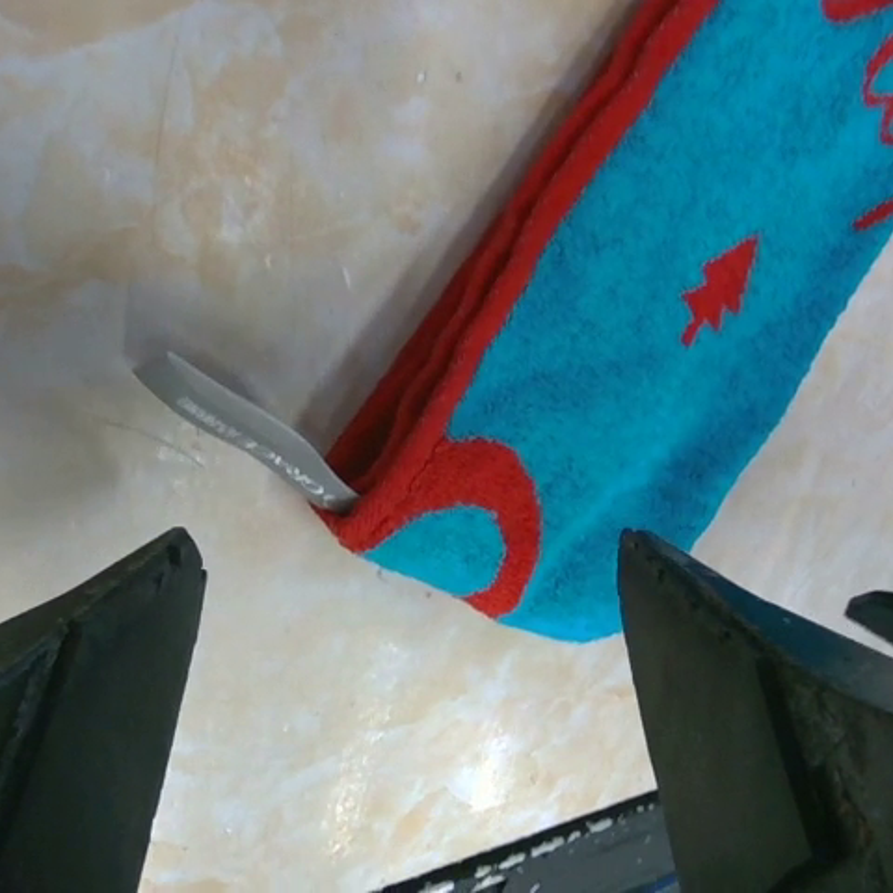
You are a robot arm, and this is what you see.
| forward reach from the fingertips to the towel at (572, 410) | 57 mm |
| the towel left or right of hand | right |
